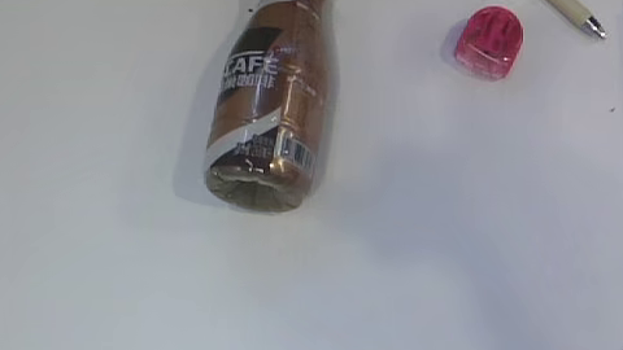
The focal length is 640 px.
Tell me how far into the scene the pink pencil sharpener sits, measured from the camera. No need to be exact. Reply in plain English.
Around 15 inches.

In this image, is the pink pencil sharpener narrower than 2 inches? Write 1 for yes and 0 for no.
1

